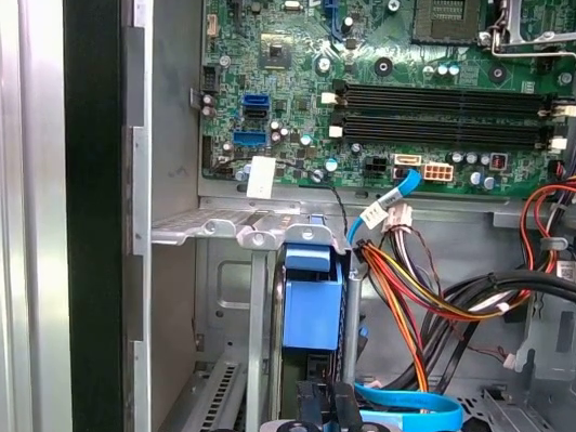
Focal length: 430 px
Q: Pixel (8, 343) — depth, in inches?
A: 13.3 inches
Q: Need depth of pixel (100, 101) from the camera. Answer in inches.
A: 5.5 inches
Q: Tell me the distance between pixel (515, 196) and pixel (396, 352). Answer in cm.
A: 14.0 centimetres
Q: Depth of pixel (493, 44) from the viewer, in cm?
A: 27.5 centimetres
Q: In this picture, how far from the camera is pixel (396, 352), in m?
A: 0.317 metres
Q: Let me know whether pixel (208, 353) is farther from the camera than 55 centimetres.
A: No
